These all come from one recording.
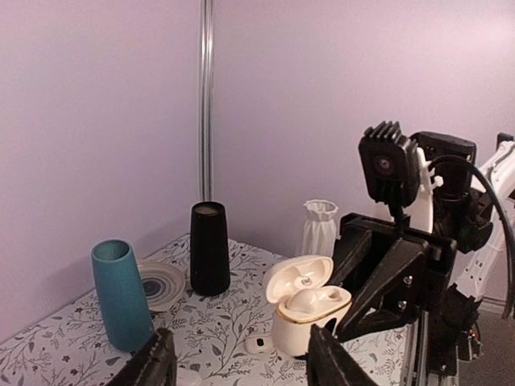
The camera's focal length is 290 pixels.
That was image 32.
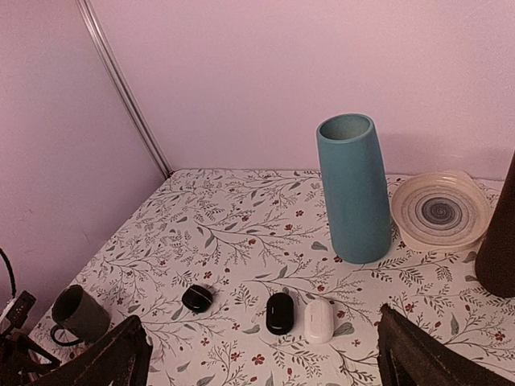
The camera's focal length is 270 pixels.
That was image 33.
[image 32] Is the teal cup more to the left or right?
left

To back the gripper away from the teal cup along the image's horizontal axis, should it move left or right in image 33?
left

